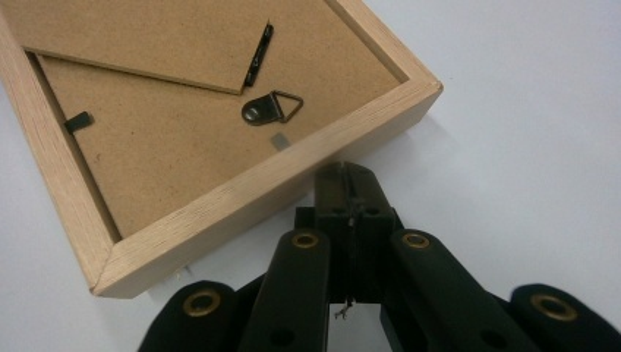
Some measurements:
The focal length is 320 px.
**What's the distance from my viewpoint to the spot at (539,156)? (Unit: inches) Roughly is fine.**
5 inches.

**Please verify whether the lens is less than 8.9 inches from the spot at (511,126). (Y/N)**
Y.

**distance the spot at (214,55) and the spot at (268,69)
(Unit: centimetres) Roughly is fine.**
2 centimetres.

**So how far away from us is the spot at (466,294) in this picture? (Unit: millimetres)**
55 millimetres.

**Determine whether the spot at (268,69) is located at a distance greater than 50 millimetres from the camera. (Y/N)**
Y.

